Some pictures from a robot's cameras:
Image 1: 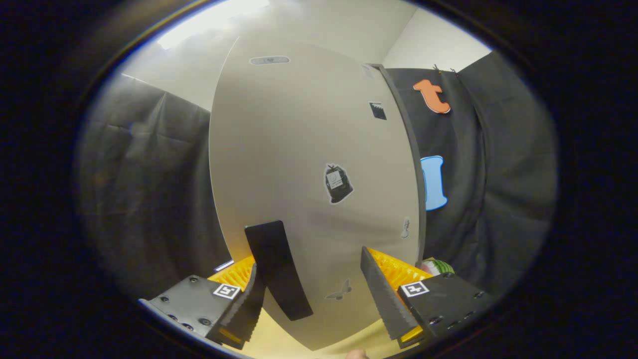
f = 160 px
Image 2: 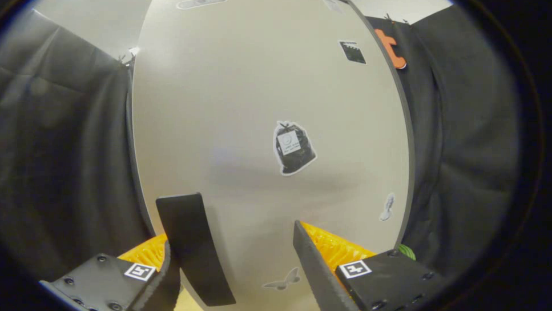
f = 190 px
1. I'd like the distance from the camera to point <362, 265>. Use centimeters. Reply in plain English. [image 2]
Looks like 7.0cm.
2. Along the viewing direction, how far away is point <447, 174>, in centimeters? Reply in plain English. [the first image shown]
67.1cm.
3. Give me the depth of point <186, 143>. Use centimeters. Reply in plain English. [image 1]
Roughly 61.0cm from the viewpoint.
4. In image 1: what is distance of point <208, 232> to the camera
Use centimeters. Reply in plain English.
Maybe 67.8cm.
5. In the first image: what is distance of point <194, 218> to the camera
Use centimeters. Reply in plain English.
62.1cm.
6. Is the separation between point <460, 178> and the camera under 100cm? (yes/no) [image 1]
yes
